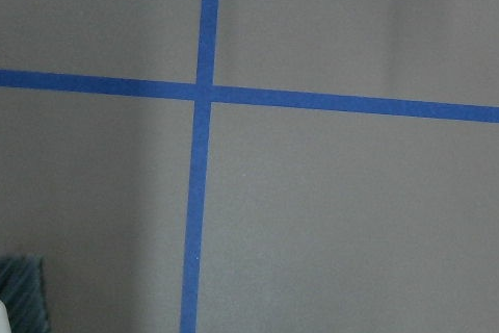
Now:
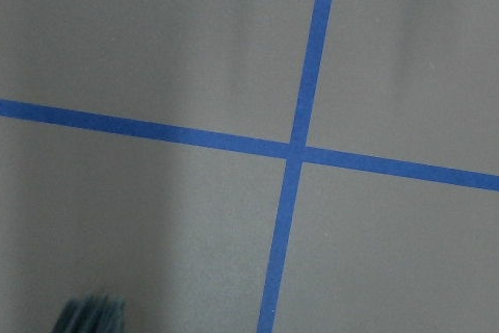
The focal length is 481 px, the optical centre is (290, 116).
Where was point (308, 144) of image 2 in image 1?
[214, 83]
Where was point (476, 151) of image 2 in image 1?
[389, 77]
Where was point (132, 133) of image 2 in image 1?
[32, 86]
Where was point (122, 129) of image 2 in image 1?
[21, 83]
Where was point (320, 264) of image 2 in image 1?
[241, 206]
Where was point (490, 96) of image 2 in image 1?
[396, 19]
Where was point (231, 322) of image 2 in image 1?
[155, 273]
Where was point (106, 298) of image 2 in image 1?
[22, 256]
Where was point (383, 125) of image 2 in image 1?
[289, 58]
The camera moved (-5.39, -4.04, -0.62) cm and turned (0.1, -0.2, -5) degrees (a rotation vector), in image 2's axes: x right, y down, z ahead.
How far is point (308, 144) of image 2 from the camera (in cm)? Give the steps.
Match in image 1: (214, 83)
Lens distortion: small
Corrected for the turn = (214, 83) rotated by (-0.1, 0.2, 5) degrees = (219, 77)
Parallax in x = 219 − 308 = -89 px
Pixels from centre = 219 − 290 = -71 px
Depth = (focal length × move right − pixels from centre × move ahead) ÷ parallax = (481 × (-5.39) − (-71) × (-0.62)) ÷ (-89) = (-2592.59 − 44.02) ÷ (-89) = -2636.61 ÷ (-89) = 29.6 cm
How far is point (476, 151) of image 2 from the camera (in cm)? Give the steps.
Match in image 1: (389, 77)
Lens distortion: small
Corrected for the turn = (389, 77) rotated by (-0.1, 0.2, 5) degrees = (394, 87)
Parallax in x = 394 − 476 = -82 px
Pixels from centre = 394 − 290 = 104 px
Depth = (focal length × move right − pixels from centre × move ahead) ÷ parallax = (481 × (-5.39) − 104 × (-0.62)) ÷ (-82) = (-2592.59 − (-64.48)) ÷ (-82) = -2528.11 ÷ (-82) = 30.8 cm
